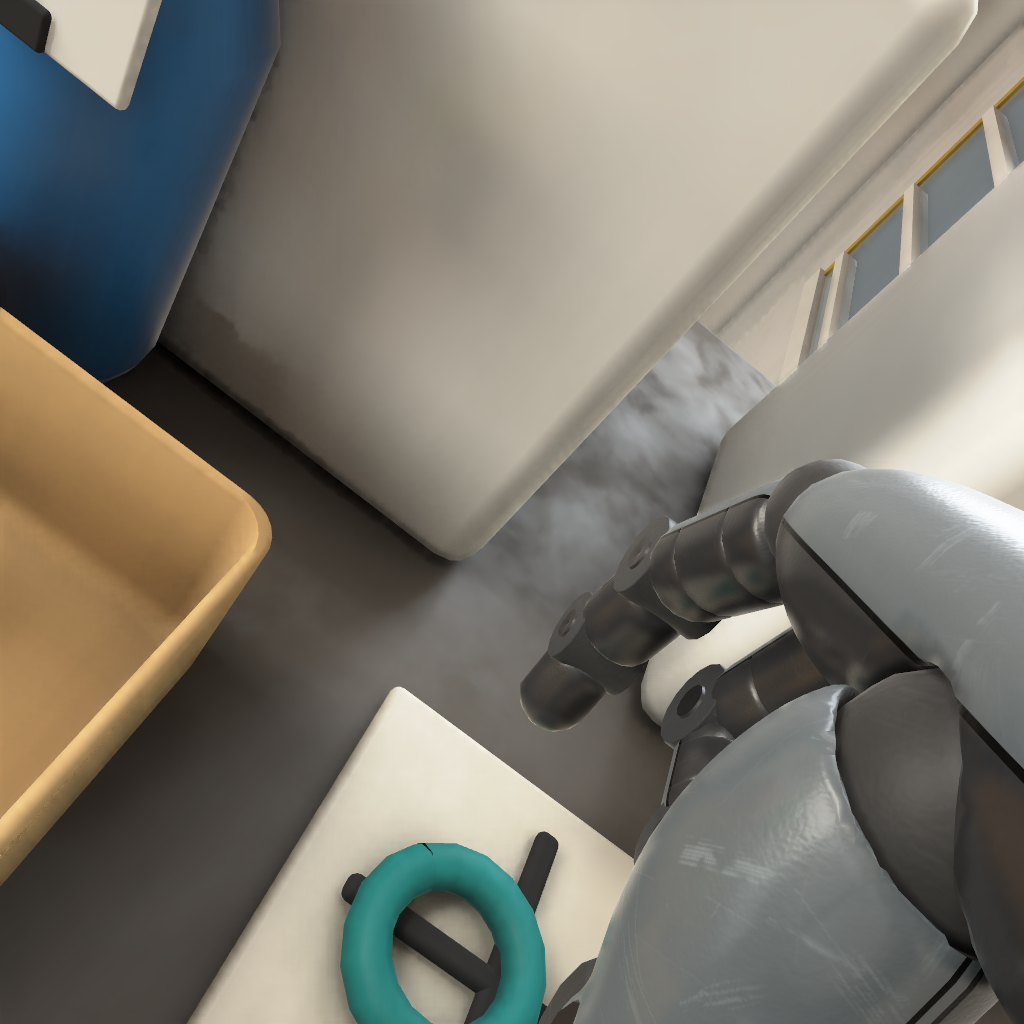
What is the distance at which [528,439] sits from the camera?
225mm

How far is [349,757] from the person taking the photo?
21.2cm

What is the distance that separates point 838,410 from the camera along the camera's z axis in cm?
28.1

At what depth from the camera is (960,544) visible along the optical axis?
9.3 centimetres

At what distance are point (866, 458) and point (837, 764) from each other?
171 millimetres

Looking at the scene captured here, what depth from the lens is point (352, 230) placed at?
0.684 feet

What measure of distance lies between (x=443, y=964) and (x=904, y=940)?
0.136m

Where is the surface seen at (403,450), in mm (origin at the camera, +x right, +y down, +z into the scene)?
(-28, -16, 240)

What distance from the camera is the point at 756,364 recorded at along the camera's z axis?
67.21 inches

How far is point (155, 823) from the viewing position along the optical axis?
0.184m

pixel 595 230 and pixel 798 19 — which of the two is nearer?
pixel 798 19

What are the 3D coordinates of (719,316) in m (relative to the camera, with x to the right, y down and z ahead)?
(0.491, -0.462, 2.229)

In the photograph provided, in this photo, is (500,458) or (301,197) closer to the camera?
(301,197)

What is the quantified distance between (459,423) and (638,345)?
0.165 feet

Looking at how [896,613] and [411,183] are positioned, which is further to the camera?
[411,183]

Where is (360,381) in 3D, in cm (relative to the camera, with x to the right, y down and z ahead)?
(-3.7, -3.2, 23.2)

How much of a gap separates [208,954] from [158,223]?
0.147 metres

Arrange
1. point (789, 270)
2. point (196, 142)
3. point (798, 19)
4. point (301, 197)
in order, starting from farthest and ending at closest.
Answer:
1. point (789, 270)
2. point (301, 197)
3. point (196, 142)
4. point (798, 19)

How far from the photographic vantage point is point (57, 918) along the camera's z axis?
0.546 feet

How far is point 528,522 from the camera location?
0.295 meters

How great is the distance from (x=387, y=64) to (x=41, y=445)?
10.2 cm

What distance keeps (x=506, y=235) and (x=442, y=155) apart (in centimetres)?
2.0

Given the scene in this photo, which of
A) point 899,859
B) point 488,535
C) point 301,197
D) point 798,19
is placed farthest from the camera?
point 488,535
